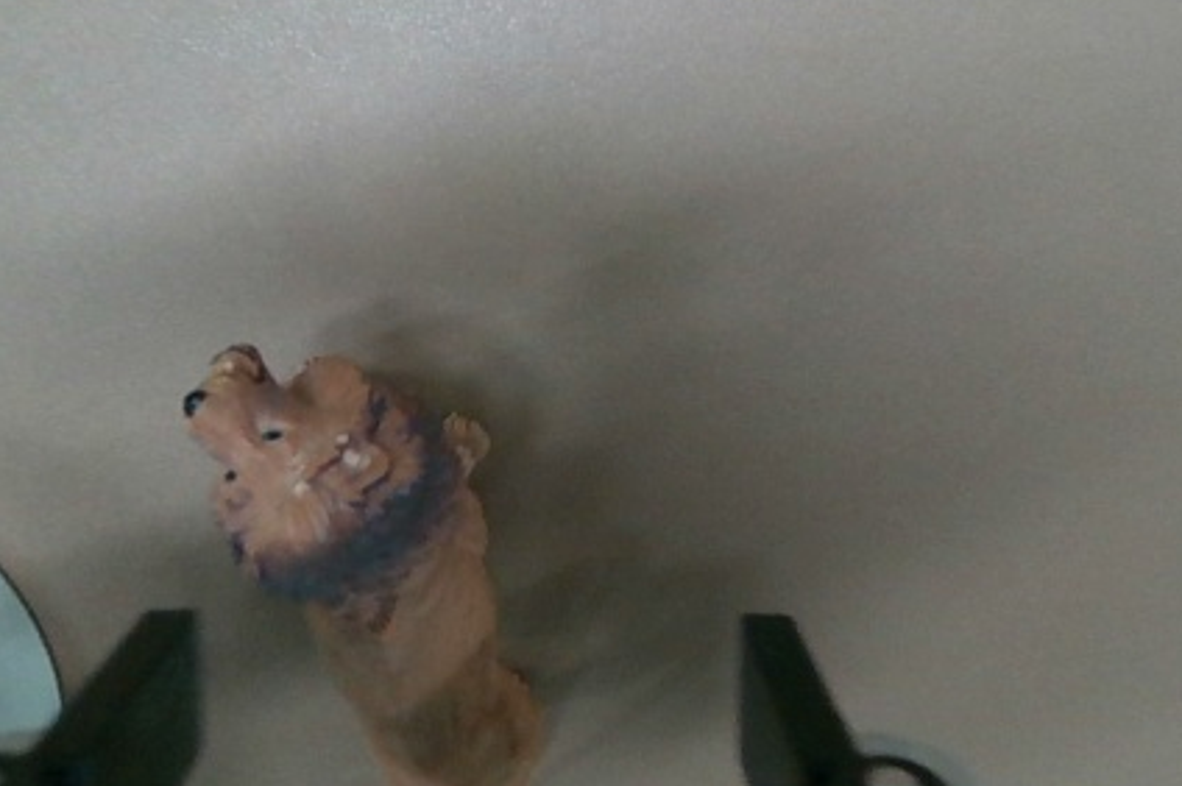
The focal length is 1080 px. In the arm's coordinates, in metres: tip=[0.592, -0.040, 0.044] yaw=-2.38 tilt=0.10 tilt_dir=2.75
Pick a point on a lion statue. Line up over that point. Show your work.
Lion statue: pixel (372, 592)
Spot straight below the gripper: (471, 635)
Offset right in the image: about -0.014 m
Offset up in the image: about 0.016 m
Image right, in the arm's axes = (cos(yaw), sin(yaw)) = (cos(-2.38), sin(-2.38)) = (-0.724, -0.690)
Image up, in the arm's axes = (-sin(yaw), cos(yaw)) = (0.690, -0.724)
Move = offset right * image right + offset up * image up = -0.014 * (-0.724, -0.690) + 0.016 * (0.690, -0.724) = (0.021, -0.002) m
Target = tip + move = (0.592, -0.040) + (0.021, -0.002) = (0.613, -0.042) m
Length of the move = sqrt(0.021^2 + (-0.002)^2) = 0.021 m
Lined up before moving (within 0.02 m)? 0.021 >= 0.02, so no
